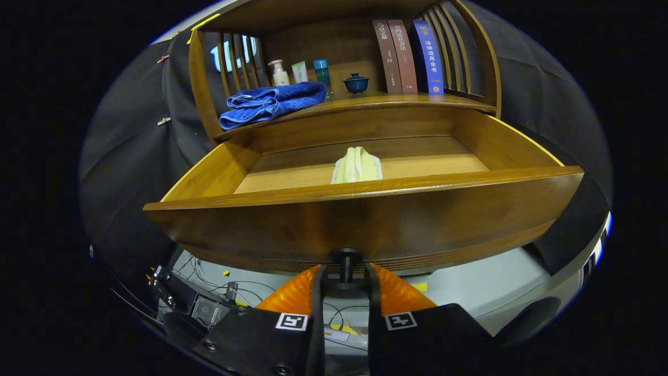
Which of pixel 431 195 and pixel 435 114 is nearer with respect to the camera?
pixel 431 195

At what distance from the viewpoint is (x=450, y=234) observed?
10.6 centimetres

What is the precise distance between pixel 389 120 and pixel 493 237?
0.337 metres

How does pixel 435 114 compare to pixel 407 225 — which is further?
pixel 435 114

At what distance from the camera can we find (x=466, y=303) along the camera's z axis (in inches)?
17.68

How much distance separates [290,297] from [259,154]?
430mm

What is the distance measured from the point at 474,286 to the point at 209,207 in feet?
2.980

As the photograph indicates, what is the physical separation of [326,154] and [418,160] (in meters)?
0.186

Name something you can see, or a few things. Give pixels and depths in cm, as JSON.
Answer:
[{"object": "dark knob", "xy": [347, 262], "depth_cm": 11.7}, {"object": "countertop", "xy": [412, 100], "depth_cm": 23.4}]

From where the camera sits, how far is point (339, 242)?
4.67 inches

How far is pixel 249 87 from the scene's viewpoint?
15.57 inches

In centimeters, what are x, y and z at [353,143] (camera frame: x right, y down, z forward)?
(4.2, -11.5, 40.1)

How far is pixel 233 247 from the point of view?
0.139 m

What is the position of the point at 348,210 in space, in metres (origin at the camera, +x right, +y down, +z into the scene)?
(0.008, 0.014, 0.100)

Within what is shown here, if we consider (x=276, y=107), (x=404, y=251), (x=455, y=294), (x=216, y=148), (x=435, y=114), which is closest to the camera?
(x=404, y=251)

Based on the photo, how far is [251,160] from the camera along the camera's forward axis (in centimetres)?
40.5

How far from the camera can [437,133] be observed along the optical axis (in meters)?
0.367

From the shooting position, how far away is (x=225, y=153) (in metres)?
0.315
